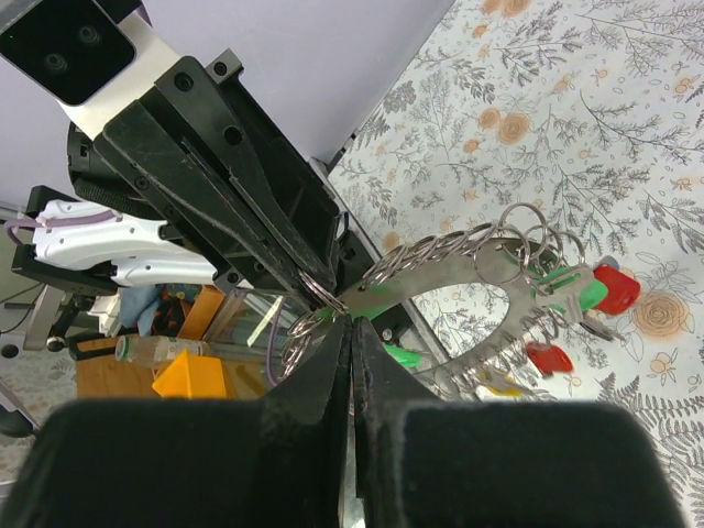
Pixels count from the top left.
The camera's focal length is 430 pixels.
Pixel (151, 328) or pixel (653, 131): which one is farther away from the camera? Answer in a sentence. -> The farther one is pixel (151, 328).
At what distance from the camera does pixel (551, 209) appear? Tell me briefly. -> Looks like 17.7 inches.
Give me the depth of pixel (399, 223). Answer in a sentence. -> The camera is 23.6 inches from pixel (399, 223).
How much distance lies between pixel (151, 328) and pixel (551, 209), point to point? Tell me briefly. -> 32.8 inches or so.
